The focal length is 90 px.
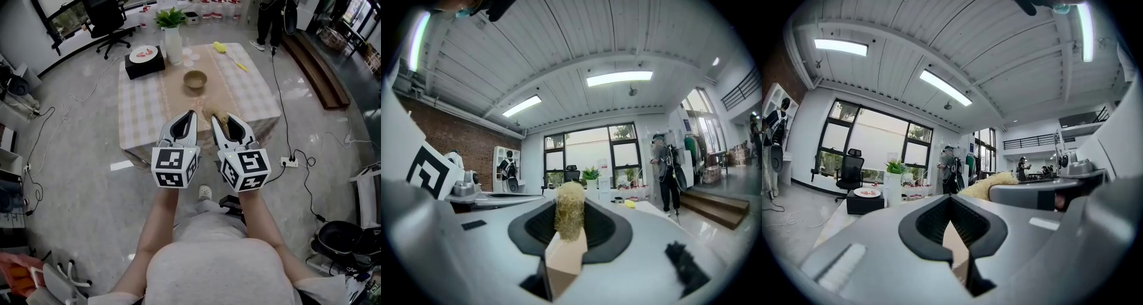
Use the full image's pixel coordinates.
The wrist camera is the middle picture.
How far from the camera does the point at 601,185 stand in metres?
2.271

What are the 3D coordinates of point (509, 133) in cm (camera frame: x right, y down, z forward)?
(-244.5, -79.9, 299.6)

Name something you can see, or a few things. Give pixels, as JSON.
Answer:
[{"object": "yellowish scrubber", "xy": [569, 209]}]

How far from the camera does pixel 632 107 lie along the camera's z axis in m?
2.467

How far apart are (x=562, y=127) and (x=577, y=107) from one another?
1.082 m

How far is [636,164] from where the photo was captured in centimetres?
255.9

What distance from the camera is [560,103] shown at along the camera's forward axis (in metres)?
2.357

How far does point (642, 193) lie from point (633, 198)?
30.3cm

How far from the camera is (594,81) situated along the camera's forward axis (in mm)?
1277

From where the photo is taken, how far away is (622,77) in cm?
113.1

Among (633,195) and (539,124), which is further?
(539,124)

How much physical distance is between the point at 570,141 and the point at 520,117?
2.019 metres

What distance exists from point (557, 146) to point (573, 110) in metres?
1.521

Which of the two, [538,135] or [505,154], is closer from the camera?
[505,154]

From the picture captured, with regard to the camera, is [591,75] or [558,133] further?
[558,133]

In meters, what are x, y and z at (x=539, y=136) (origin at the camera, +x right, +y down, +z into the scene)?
(-1.440, -0.720, 3.596)

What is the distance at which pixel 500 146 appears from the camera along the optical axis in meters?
2.811

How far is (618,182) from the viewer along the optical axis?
8.384 feet
